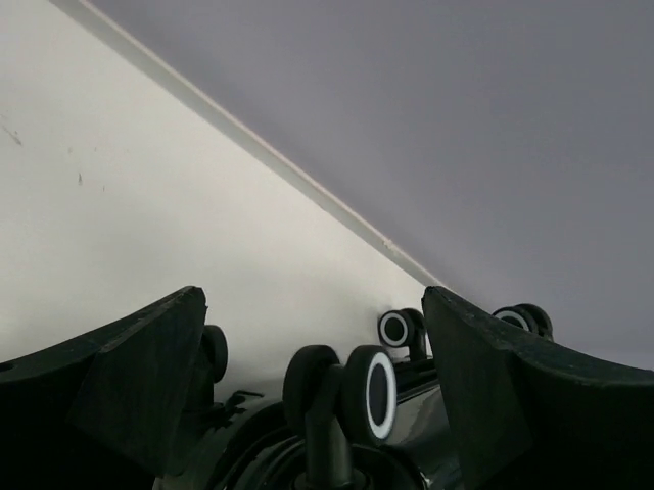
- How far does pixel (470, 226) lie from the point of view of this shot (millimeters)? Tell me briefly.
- Pixel (470, 226) is at a depth of 593 millimeters.
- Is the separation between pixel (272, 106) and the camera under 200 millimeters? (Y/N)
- N.
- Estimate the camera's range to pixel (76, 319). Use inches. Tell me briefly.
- The camera sees pixel (76, 319) at a depth of 12.9 inches.
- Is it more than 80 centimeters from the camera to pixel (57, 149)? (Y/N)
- N.
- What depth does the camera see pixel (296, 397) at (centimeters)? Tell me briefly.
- The distance from the camera to pixel (296, 397) is 20.6 centimeters.
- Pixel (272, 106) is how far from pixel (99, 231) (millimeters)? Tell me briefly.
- The straight-line distance between pixel (99, 231) and pixel (272, 106) is 237 millimeters.
